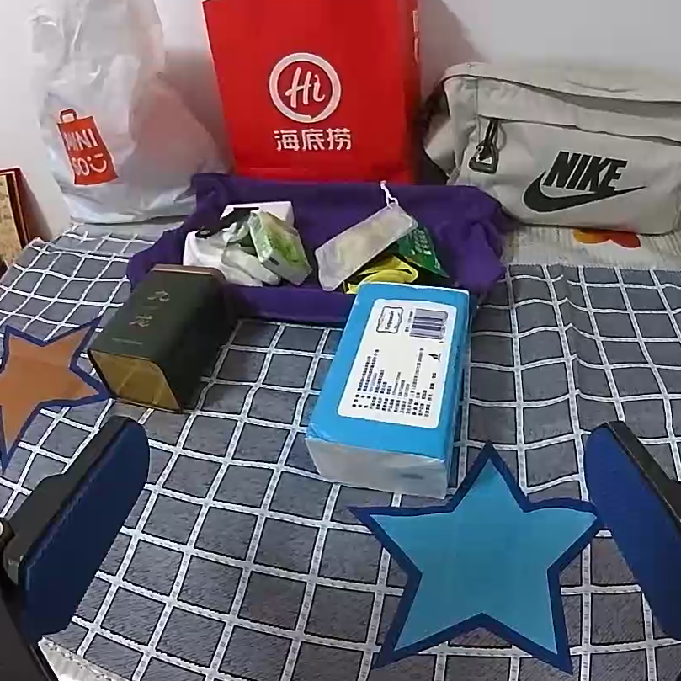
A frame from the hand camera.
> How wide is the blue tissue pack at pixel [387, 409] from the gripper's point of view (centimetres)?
About 9.0 cm
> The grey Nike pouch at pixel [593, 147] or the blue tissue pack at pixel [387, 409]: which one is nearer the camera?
The blue tissue pack
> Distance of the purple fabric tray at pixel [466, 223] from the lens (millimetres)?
About 541 mm
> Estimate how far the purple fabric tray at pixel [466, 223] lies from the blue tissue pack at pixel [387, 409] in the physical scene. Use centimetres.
About 27.6 cm
